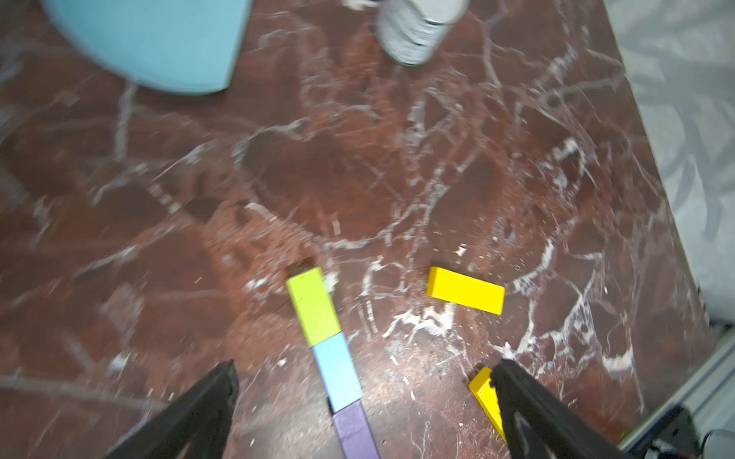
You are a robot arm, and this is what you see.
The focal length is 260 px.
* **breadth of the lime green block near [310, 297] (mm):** 31
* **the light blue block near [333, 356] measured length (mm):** 60
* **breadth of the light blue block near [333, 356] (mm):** 30
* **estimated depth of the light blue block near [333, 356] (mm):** 235
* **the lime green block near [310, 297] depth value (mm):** 234
